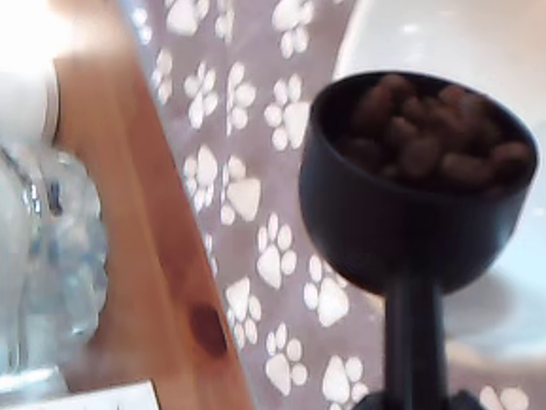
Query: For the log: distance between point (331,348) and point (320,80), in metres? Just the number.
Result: 0.111
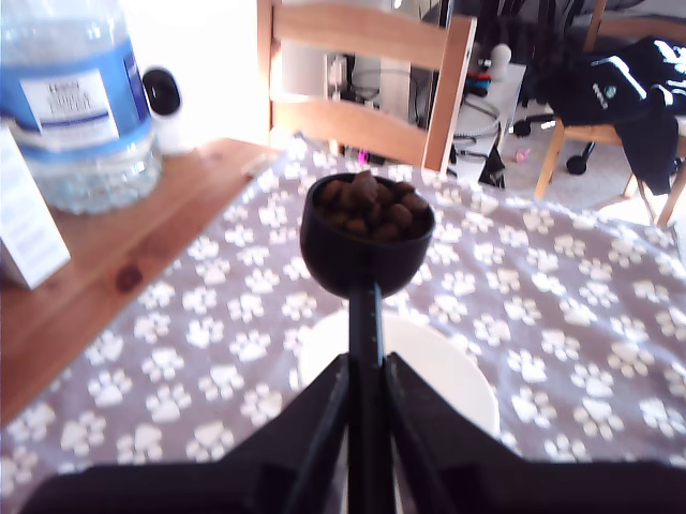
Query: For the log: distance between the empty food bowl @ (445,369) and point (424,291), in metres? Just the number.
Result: 0.130
